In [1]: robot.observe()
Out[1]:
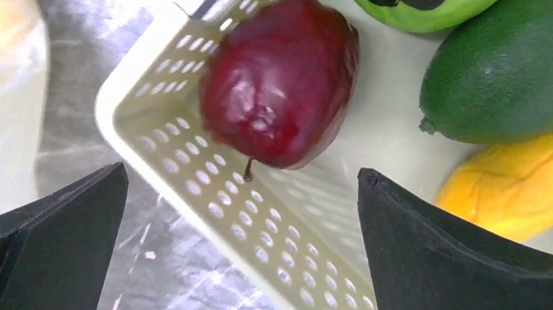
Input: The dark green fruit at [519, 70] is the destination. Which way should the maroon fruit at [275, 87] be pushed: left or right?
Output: right
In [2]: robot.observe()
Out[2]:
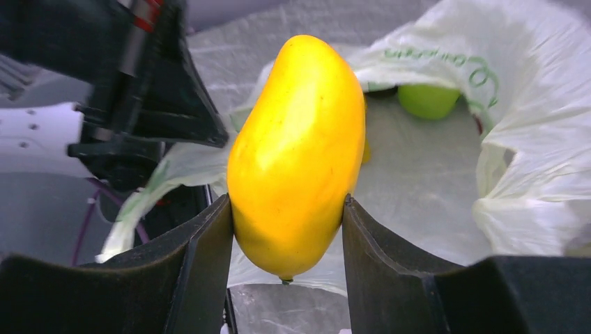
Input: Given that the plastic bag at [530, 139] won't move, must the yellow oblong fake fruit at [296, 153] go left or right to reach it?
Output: right
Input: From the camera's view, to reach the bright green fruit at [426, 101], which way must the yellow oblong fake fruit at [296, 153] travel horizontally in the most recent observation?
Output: right
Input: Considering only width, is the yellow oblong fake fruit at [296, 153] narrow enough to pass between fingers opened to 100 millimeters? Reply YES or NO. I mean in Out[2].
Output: YES
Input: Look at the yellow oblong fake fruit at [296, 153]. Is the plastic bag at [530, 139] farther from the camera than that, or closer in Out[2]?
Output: farther
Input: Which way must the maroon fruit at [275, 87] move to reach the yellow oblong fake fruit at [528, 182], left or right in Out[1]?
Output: right
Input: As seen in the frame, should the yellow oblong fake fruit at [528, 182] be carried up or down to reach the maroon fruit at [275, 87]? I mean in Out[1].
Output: up
